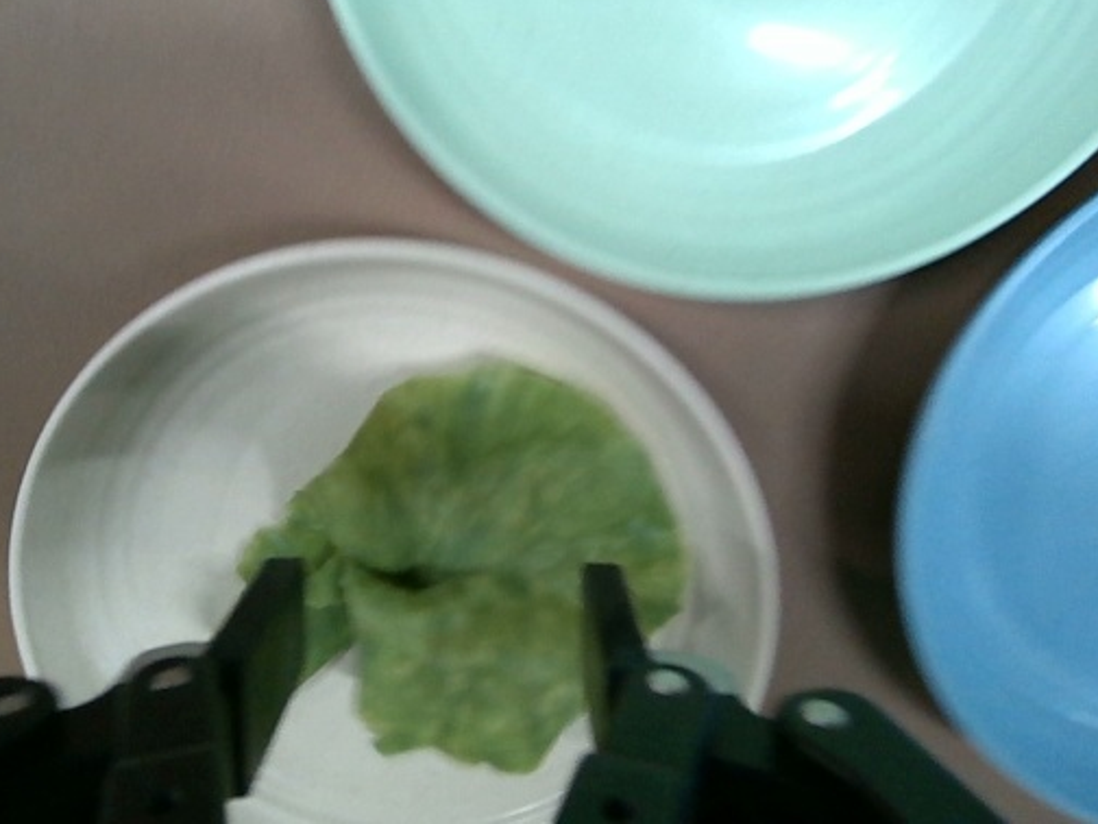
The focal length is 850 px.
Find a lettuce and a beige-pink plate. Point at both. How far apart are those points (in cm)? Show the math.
Lettuce: at (476, 552), depth ≈ 22.5 cm
Beige-pink plate: at (164, 410), depth ≈ 22.0 cm
Difference in the image plane ≈ 9.0 cm
Depth difference = 22.5 − 22.0 = 0.5 cm
Straight-line distance = √(difference in the image plane² + depth difference²) = √(9.0² + 0.5²) = 9.0 cm
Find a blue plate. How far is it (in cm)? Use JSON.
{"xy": [1077, 500], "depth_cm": 21.8}
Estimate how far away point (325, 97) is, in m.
0.212
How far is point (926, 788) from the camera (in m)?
0.093
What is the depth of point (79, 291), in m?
0.226
